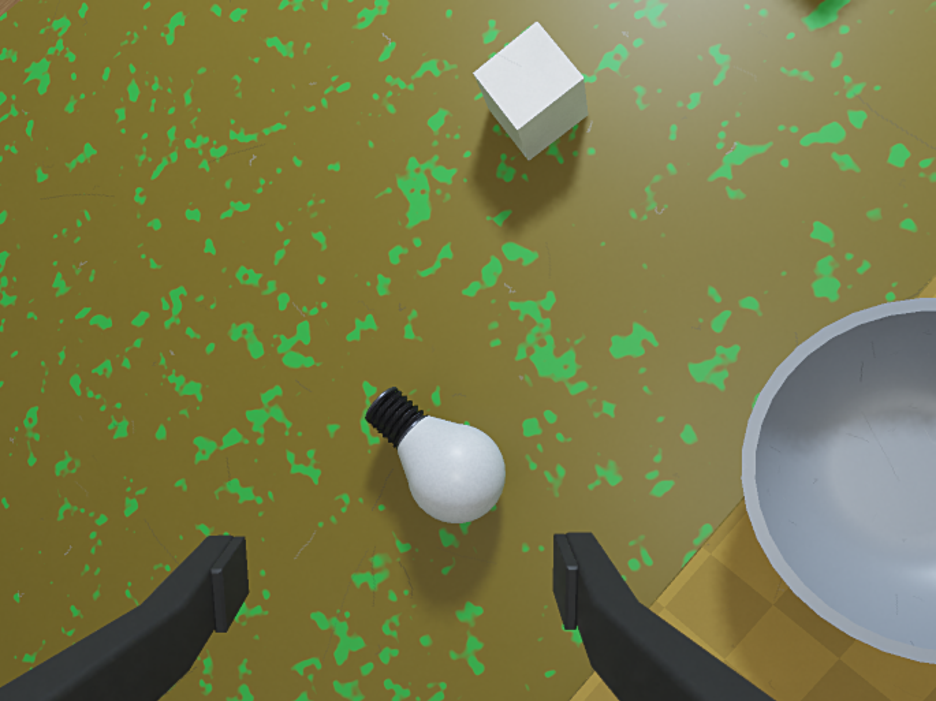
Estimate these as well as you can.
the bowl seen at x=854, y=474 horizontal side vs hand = Right.
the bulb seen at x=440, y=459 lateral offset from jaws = Right by 0.3 in.
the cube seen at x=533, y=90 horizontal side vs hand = Right.
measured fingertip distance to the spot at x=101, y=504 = 6.0 in.
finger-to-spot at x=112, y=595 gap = 5.9 in.
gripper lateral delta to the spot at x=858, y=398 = Right by 4.6 in.
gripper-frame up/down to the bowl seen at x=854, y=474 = Up by 0.2 in.
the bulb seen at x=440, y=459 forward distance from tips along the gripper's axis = 1.8 in.
